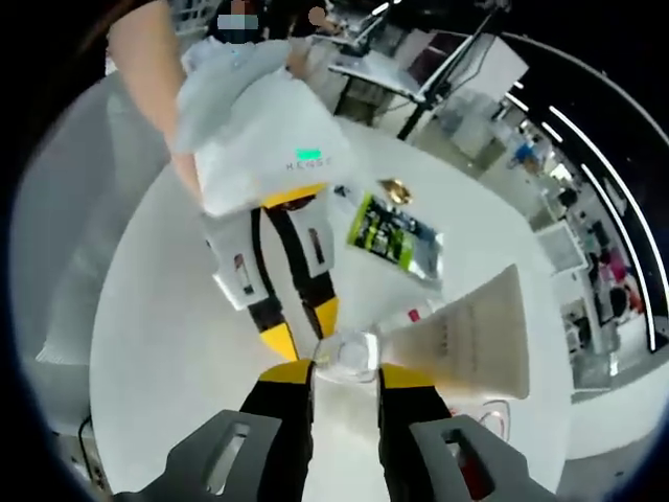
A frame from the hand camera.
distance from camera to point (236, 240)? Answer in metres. 0.121
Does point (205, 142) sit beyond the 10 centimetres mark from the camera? No.
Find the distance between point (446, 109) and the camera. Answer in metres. 2.994
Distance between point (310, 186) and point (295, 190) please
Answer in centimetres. 0.6
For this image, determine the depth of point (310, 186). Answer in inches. 3.2
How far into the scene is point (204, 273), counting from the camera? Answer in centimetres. 19.9
